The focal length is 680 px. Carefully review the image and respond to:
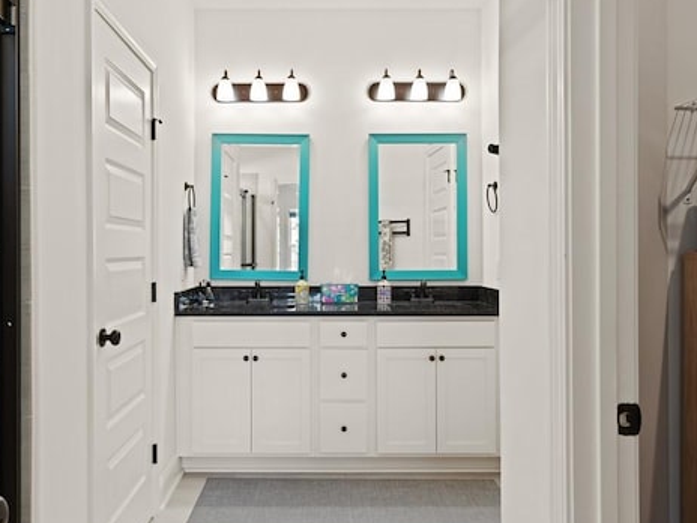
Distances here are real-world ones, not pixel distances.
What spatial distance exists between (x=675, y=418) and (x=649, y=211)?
0.52 metres

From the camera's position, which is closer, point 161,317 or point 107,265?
point 107,265

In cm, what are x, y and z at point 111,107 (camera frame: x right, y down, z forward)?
(-85, -55, 244)

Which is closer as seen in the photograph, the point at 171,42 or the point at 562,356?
the point at 562,356

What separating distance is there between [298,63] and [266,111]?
354 mm

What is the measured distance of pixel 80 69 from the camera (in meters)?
2.13

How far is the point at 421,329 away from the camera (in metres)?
3.68

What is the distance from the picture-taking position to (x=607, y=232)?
3.79 ft

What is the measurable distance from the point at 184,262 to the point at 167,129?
76cm

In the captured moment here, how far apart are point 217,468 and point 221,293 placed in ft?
3.45

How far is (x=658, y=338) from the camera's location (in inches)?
67.3

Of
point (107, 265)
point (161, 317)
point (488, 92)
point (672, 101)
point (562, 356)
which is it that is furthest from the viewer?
point (488, 92)

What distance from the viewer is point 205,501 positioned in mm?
3371

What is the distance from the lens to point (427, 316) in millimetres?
3663

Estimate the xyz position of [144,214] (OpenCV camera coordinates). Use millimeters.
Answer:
(-874, -203, 2916)

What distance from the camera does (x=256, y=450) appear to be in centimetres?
366

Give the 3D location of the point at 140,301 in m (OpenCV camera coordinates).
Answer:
(-0.88, 0.17, 2.87)

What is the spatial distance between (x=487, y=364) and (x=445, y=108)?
1.60 meters

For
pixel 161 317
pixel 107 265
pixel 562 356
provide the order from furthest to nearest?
pixel 161 317 > pixel 107 265 > pixel 562 356

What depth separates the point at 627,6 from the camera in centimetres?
115

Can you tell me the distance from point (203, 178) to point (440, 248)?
1.53 metres

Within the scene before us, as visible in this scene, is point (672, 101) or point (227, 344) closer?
point (672, 101)

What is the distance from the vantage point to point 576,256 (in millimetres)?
1166
